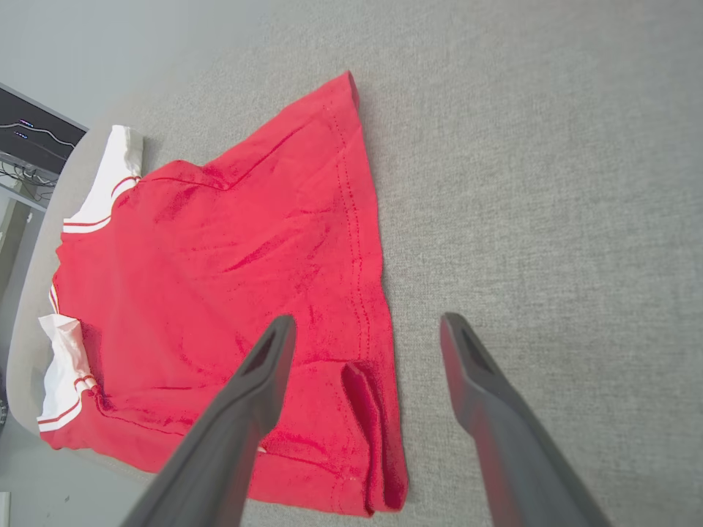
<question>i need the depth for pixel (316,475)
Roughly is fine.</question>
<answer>Roughly 16 centimeters from the viewpoint.</answer>
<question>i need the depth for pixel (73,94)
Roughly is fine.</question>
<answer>Roughly 89 centimeters from the viewpoint.</answer>
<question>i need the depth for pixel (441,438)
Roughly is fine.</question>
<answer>Roughly 14 centimeters from the viewpoint.</answer>
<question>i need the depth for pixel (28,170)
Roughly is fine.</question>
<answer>Roughly 147 centimeters from the viewpoint.</answer>
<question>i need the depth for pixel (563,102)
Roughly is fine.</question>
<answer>Roughly 14 centimeters from the viewpoint.</answer>
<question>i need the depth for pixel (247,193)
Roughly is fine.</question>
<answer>Roughly 23 centimeters from the viewpoint.</answer>
